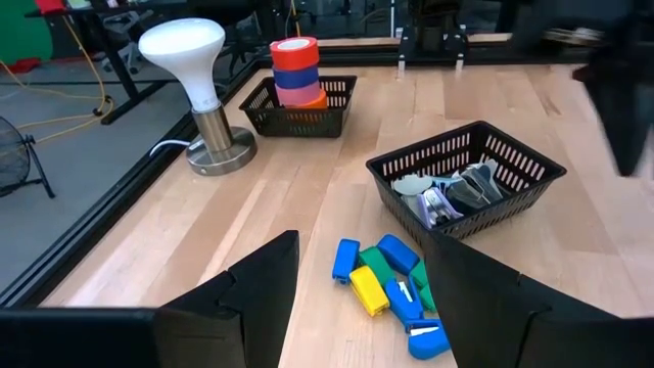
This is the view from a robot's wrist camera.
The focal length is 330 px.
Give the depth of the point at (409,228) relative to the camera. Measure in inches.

Somewhere near 12.8 in.

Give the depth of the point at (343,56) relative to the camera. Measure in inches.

Somewhere near 27.5 in.

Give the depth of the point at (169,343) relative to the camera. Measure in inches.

Somewhere near 1.5 in.

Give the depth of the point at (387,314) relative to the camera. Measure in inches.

Somewhere near 10.8 in.

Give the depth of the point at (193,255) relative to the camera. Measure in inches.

Somewhere near 13.5 in.

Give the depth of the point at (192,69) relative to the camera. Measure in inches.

Somewhere near 14.9 in.

